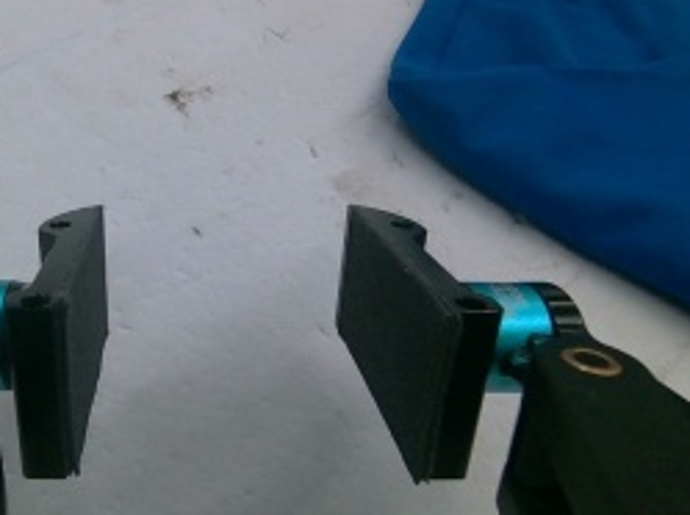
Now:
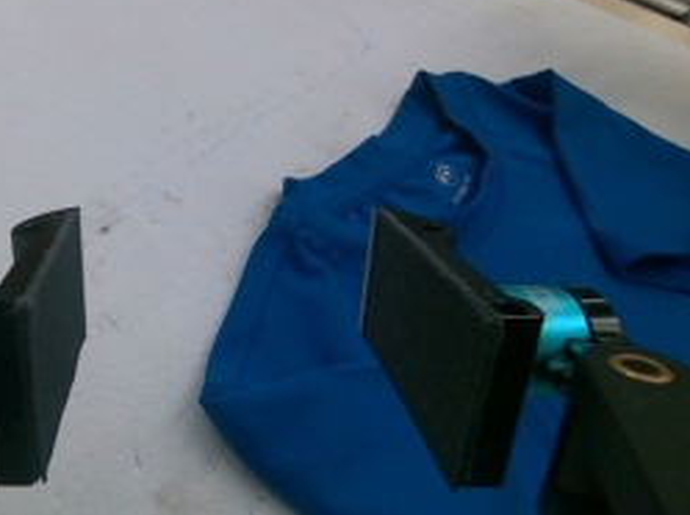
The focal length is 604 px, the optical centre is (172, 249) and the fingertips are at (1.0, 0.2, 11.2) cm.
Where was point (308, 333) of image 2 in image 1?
[511, 46]
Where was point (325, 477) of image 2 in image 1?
[541, 164]
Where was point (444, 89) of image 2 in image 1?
out of view
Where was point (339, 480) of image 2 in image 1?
[558, 168]
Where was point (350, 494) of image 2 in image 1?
[572, 182]
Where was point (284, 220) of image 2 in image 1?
out of view
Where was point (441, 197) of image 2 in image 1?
out of view
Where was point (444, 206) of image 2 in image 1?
out of view
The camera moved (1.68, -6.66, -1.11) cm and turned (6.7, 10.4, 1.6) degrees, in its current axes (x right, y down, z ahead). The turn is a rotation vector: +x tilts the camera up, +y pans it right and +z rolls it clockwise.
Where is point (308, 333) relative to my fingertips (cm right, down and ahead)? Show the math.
Same point in image 1: (511, 46)
Lens distortion: small
Corrected for the turn = (511, 46) rotated by (-6.7, -10.4, -1.6) degrees = (367, 127)
Disparity in y = 127 - 333 = -206 px
Pixels from centre = 127 - 249 = -122 px
Depth = (focal length · move down - pixels from centre · move ahead) / disparity = (604 · (-6.66) - (-122) · (-1.11)) / (-206) = (-4022.64 - 135.42) / (-206) = -4158.06 / (-206) = 20.2 cm
Right of the camera = (x - centre x) · depth / focal length = (308 - 172) · 20.2 / 604 = 4.5 cm
Down from the camera = (y - centre y) · depth / focal length = (333 - 249) · 20.2 / 604 = 2.8 cm
Offset = (right, down, depth) - fingertips = (4.5, 2.8, 20.2) - (1.0, 0.2, 11.2) = (3.5, 2.6, 9.0) cm
If I closed now, would that point be between the fingertips? no
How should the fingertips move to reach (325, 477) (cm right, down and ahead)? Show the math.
Same point in image 1: (541, 164)
Lens distortion: small
Corrected for the turn = (541, 164) rotated by (-6.7, -10.4, -1.6) degrees = (400, 232)
Disparity in y = 232 - 477 = -245 px
Pixels from centre = 232 - 249 = -17 px
Depth = (focal length · move down - pixels from centre · move ahead) / disparity = (604 · (-6.66) - (-17) · (-1.11)) / (-245) = (-4022.64 - 18.87) / (-245) = -4041.51 / (-245) = 16.5 cm
Right of the camera = (x - centre x) · depth / focal length = (325 - 172) · 16.5 / 604 = 4.2 cm
Down from the camera = (y - centre y) · depth / focal length = (477 - 249) · 16.5 / 604 = 6.2 cm
Offset = (right, down, depth) - fingertips = (4.2, 6.2, 16.5) - (1.0, 0.2, 11.2) = (3.2, 6.0, 5.3) cm
If I closed now, would that point be between the fingertips? no
